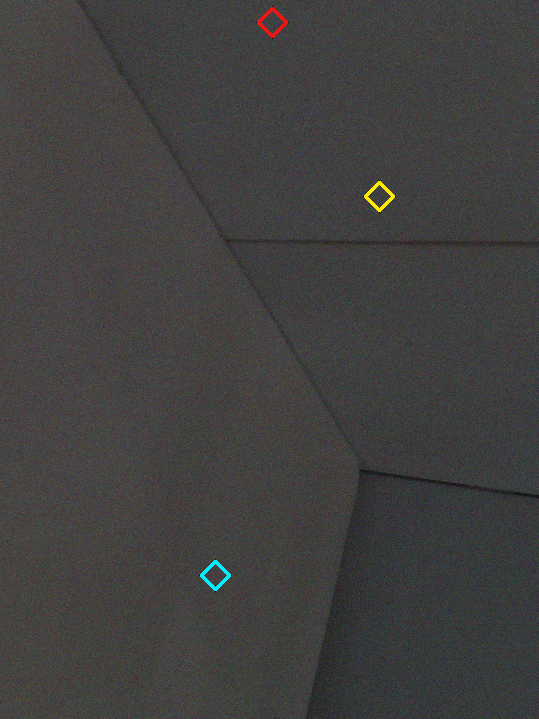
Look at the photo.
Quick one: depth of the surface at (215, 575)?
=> 55.0 cm
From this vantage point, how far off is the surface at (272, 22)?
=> 34.7 cm
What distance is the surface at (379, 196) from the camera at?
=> 43.2 cm
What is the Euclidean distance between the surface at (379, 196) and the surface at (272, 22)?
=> 11.8 cm
